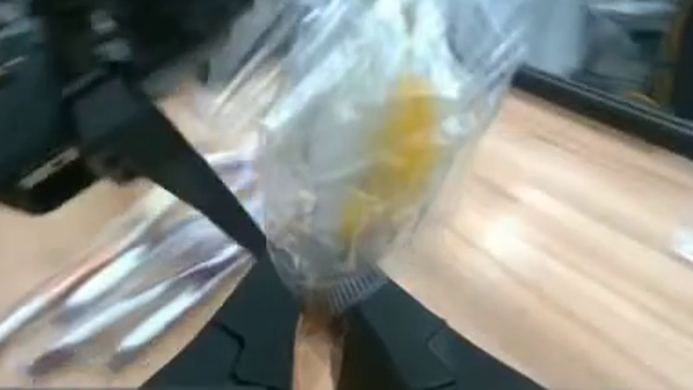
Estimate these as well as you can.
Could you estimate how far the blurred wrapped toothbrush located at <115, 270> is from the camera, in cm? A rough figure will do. Depth: 36 centimeters.
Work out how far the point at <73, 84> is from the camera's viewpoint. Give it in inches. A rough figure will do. Its depth is about 7 inches.
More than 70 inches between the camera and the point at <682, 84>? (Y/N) Y
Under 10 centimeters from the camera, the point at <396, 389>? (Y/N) Y
